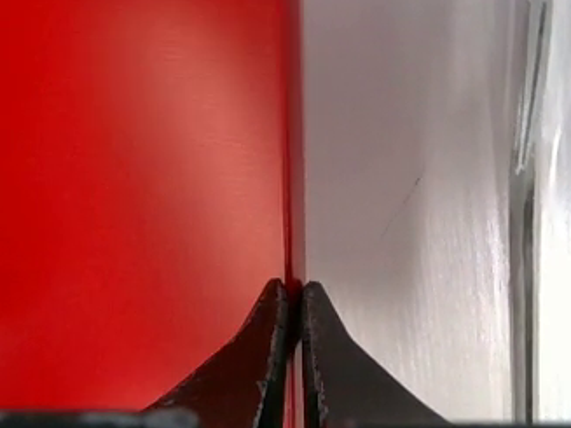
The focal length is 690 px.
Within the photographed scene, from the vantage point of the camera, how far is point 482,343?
0.232 meters

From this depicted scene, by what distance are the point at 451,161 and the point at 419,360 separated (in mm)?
75

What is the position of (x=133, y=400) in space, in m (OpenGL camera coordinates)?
(-0.045, -0.056, -0.206)

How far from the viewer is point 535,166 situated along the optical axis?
0.678 ft

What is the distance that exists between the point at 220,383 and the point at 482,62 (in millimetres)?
151

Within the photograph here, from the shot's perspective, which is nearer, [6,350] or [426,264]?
[6,350]

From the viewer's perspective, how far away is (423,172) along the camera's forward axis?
22.3 cm

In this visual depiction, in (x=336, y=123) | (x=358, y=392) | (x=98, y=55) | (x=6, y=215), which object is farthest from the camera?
(x=336, y=123)

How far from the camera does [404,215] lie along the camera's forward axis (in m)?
0.230

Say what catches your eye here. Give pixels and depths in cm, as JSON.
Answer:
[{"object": "lid", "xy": [7, 109], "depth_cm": 18.4}]

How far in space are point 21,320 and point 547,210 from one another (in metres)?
0.163

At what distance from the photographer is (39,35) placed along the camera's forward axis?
175mm

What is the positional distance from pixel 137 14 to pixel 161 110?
0.079 ft

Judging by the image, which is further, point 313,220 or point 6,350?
point 313,220

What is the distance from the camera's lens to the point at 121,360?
0.664 feet

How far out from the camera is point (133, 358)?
0.660 ft

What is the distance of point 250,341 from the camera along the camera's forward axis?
105 mm

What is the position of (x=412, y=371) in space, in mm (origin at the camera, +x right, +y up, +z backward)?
(46, -57, -247)
